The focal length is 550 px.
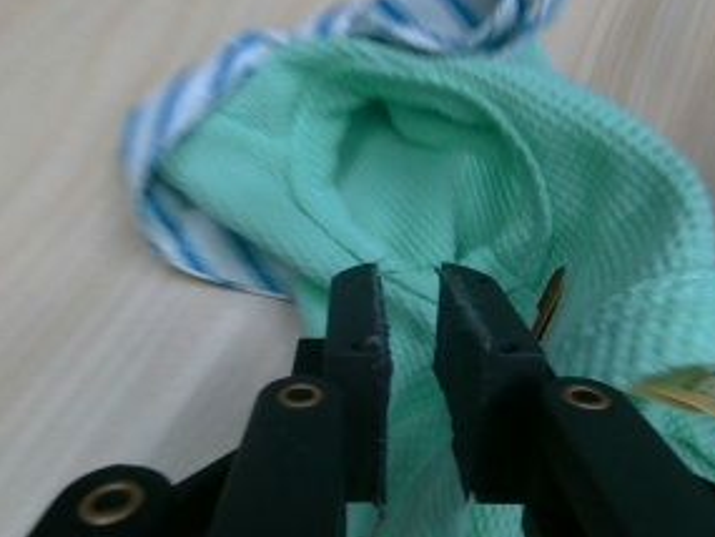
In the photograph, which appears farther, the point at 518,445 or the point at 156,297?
the point at 156,297

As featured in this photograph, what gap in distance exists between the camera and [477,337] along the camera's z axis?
0.260 ft

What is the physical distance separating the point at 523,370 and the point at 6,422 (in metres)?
0.126

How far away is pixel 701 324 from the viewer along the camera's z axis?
0.302 feet

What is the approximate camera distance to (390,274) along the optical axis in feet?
0.425

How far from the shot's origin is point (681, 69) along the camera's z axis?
0.642 ft

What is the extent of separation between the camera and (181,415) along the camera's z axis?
136mm

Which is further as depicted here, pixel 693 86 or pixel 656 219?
pixel 693 86

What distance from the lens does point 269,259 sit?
15.2 cm

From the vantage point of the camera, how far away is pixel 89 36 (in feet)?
0.606

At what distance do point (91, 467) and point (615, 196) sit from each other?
0.134 m

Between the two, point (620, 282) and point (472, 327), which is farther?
point (620, 282)

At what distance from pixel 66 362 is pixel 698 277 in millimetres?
144

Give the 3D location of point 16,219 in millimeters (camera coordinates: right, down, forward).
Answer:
(-97, -14, 156)

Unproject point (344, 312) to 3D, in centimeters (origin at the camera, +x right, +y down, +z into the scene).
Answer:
(-0.2, 0.7, 8.8)

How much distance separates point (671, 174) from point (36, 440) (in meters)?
0.154

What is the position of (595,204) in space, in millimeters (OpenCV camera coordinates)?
(51, -14, 116)

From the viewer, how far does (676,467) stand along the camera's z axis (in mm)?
57

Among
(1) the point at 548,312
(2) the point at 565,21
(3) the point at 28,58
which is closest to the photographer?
(1) the point at 548,312

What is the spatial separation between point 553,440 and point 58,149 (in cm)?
16.3

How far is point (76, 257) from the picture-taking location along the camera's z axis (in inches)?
5.99

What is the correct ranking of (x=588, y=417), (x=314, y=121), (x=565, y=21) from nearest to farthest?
(x=588, y=417) < (x=314, y=121) < (x=565, y=21)

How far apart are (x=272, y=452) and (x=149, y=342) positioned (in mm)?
94
